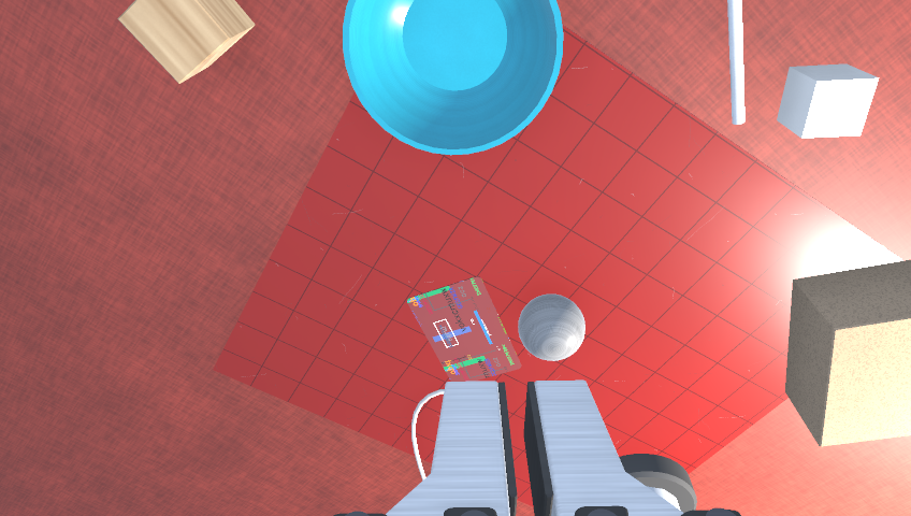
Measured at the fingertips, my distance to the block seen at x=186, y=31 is 9.9 inches.
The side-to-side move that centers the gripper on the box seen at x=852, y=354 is 8.7 inches to the right.
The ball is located 9.8 inches from the end effector's fingertips.
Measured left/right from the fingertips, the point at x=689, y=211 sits 5.2 inches to the right.
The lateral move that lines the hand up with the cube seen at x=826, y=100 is 6.8 inches to the right.
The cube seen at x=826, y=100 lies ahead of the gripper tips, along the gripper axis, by 8.1 inches.
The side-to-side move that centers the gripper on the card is 0.1 inches to the left.
